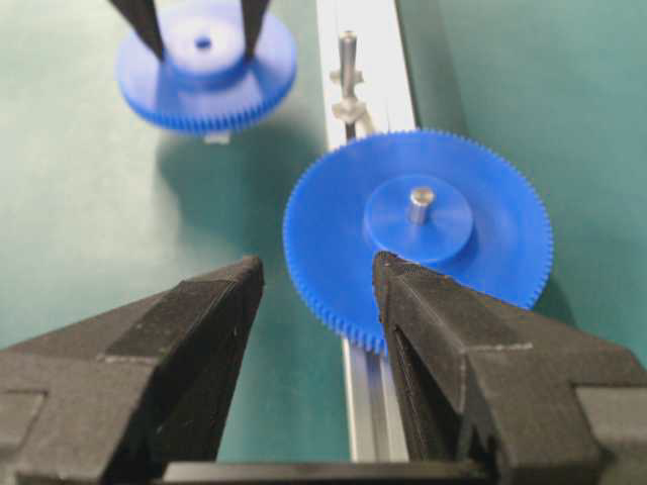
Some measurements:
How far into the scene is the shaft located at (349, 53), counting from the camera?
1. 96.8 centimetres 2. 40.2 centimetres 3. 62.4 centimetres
2
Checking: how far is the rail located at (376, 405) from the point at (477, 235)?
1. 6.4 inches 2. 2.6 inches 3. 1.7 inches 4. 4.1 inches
4
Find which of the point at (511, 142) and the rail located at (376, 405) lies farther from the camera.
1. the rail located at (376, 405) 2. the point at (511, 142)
2
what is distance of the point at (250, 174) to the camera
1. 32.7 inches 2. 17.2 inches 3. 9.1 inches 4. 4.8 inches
2
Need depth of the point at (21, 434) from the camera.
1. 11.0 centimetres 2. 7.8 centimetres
2
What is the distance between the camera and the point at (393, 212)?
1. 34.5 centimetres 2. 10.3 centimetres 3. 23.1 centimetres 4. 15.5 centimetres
1
